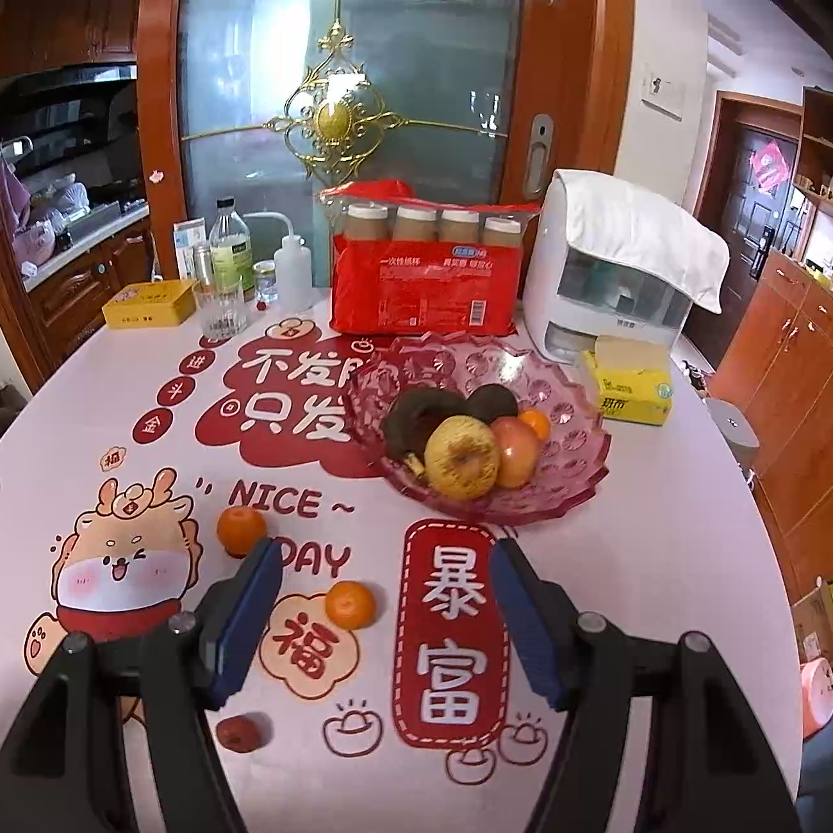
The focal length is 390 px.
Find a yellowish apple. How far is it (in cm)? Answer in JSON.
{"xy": [460, 456], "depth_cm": 31.1}
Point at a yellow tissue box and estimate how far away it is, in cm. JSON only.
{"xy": [633, 384], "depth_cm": 44.4}
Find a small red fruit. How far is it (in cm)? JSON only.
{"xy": [238, 733], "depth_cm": 19.6}
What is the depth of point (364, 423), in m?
0.364
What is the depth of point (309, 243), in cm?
66.3
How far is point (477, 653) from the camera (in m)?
0.271
